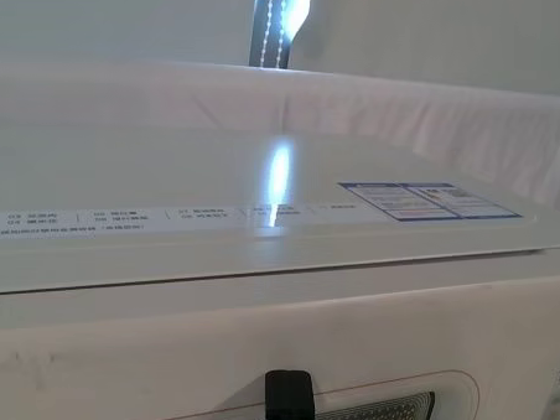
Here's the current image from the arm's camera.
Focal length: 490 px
From this vantage point, how far off is point [491, 312]?
20.7 centimeters
Depth comparison between point [440, 212] and point [368, 368]: which is farther?
point [440, 212]
How far back from the lens is point [559, 373]?
25.5 centimeters
How far from the camera would you say point [263, 8] is?
71.8 centimeters
